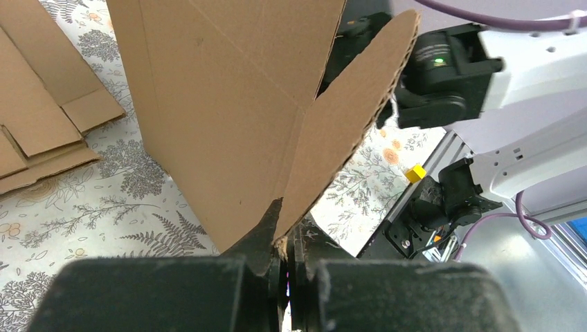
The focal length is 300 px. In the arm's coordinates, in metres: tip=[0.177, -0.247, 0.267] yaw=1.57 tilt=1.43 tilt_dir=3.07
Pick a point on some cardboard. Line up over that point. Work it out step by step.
Cardboard: pixel (57, 104)
Spot straight below the gripper: (200, 286)
Offset right in the picture ≈ -0.210 m
Offset up in the picture ≈ 0.197 m
Picture right, in the arm's axes = (cos(yaw), sin(yaw)) = (cos(1.57), sin(1.57)) = (0.001, 1.000)
Picture up, in the arm's axes = (-sin(yaw), cos(yaw)) = (-1.000, 0.001)
Move = offset right × picture right + offset up × picture up = -0.210 × (0.001, 1.000) + 0.197 × (-1.000, 0.001) = (-0.197, -0.210) m
Target = tip + move = (0.177, -0.247) + (-0.197, -0.210) = (-0.020, -0.457) m
Length of the move = √((-0.197)² + (-0.210)²) = 0.288 m
Lined up already (within 0.02 m)? 0.288 ≥ 0.02, so no
